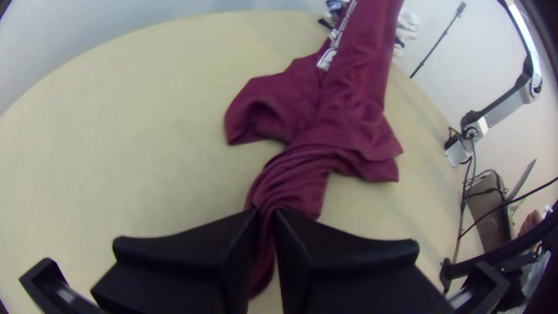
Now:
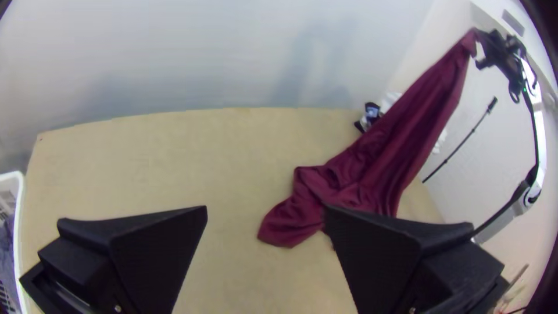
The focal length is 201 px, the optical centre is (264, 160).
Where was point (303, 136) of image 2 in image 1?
[266, 29]
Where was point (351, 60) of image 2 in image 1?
out of view
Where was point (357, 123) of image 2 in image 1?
[321, 20]
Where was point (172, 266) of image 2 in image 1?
on the gripper
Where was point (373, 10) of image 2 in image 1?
out of view
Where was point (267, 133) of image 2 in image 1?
[224, 30]
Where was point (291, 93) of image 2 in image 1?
[244, 5]
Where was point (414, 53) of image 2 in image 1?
out of view
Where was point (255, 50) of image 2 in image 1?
out of view
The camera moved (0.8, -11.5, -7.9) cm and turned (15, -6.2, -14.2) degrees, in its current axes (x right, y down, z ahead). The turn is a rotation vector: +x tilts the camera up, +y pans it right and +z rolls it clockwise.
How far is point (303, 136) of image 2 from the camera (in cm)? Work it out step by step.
Match in image 1: (266, 29)
Lens distortion: too large to triangulate
Estimated depth ≈ 54.3 cm
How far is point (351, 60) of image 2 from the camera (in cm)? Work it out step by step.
Match in image 1: out of view, so can't triangulate
Estimated depth ≈ 71.8 cm
